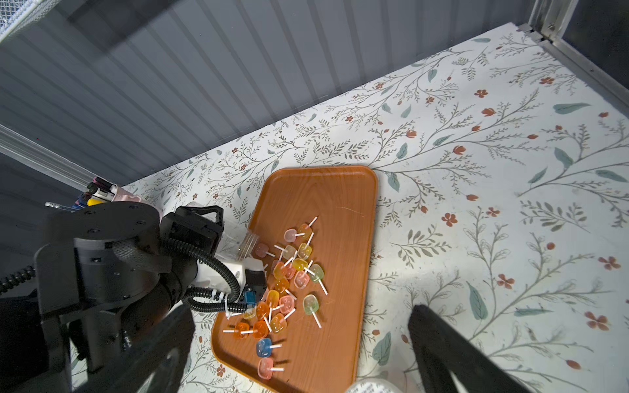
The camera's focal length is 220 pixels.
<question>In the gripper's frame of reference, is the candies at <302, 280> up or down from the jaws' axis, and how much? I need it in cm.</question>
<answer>16.2 cm down</answer>
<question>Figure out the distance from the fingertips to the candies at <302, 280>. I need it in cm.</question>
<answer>about 23.6 cm</answer>
